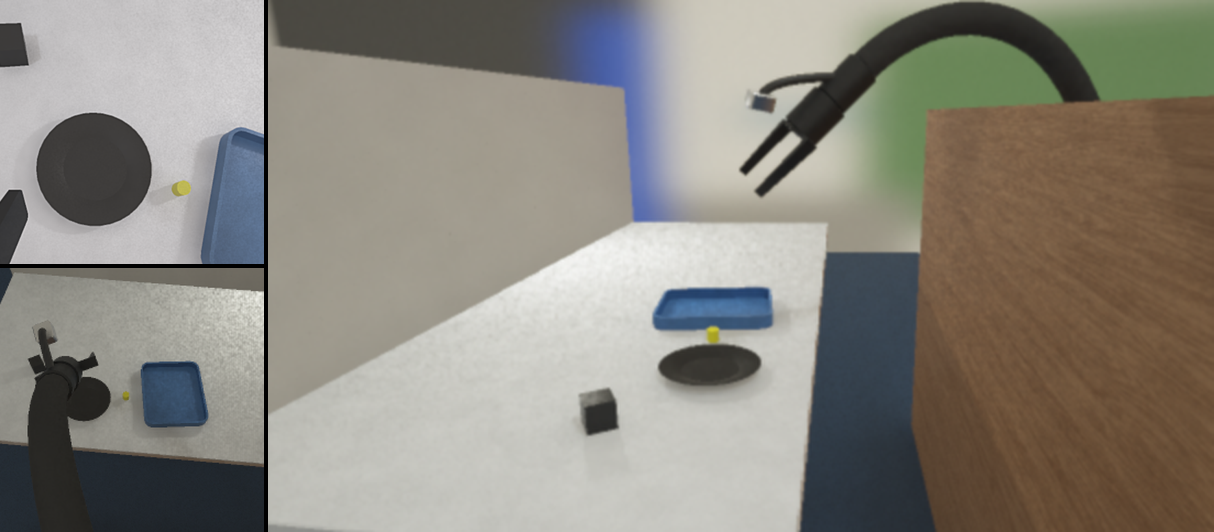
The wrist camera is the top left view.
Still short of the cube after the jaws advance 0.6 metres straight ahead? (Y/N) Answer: N
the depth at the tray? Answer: About 0.455 metres
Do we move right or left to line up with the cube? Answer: Left
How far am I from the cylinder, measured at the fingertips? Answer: About 0.314 metres
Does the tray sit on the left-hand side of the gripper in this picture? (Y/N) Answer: N
